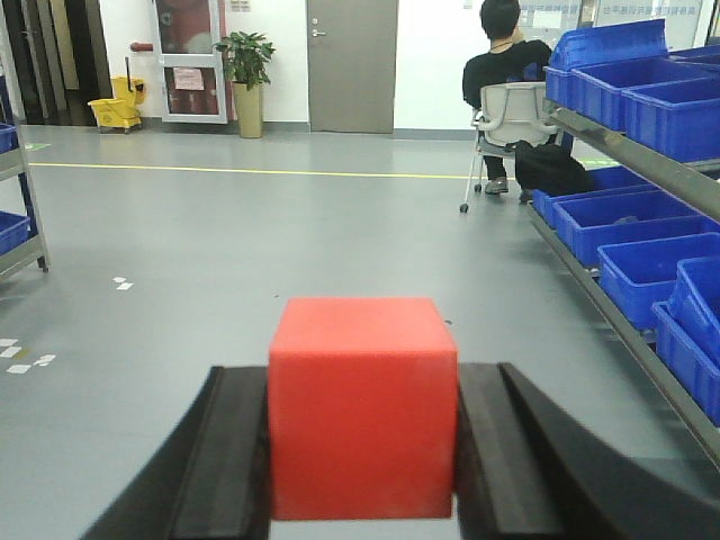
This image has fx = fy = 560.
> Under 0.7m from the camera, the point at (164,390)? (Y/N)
N
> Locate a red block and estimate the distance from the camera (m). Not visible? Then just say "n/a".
(362,406), 0.09m
